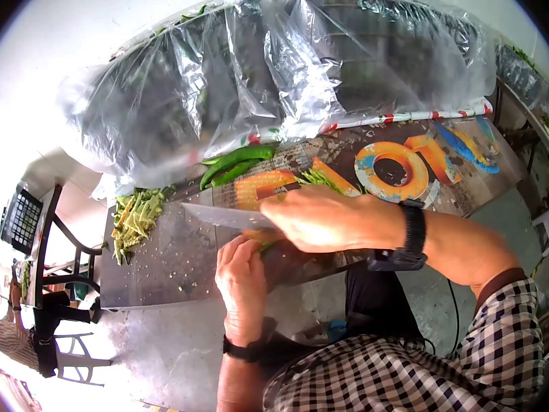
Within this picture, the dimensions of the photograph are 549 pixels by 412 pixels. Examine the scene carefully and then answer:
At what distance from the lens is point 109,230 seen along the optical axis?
0.425m

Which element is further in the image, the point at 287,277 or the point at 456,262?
the point at 287,277

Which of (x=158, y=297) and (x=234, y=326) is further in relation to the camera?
(x=158, y=297)

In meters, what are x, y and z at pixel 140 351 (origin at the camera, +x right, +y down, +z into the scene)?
(-0.852, 0.915, 0.892)

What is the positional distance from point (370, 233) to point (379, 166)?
0.239m

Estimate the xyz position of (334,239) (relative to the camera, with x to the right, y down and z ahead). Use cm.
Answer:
(5.4, 3.0, 18.4)

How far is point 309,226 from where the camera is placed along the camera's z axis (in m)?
0.197

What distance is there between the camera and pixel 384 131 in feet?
1.298

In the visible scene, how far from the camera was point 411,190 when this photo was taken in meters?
0.318

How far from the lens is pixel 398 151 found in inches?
14.29

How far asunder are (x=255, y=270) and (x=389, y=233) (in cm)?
18.6

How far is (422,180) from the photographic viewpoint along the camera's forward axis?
0.322 m

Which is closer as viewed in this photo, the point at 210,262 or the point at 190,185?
the point at 210,262

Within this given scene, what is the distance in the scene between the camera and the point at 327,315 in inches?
34.47

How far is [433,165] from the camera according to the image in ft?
1.088

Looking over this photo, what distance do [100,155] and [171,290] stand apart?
26.5 cm

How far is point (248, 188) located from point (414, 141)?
367 millimetres

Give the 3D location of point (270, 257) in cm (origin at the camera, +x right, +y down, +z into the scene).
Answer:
(-0.6, 7.7, 31.0)

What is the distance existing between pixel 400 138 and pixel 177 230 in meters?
0.494

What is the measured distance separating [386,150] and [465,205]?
0.652 ft

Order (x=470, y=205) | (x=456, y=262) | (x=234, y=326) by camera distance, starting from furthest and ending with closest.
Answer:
1. (x=470, y=205)
2. (x=234, y=326)
3. (x=456, y=262)

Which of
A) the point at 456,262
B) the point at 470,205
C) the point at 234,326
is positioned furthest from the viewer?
the point at 470,205

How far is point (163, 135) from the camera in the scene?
41.6 cm
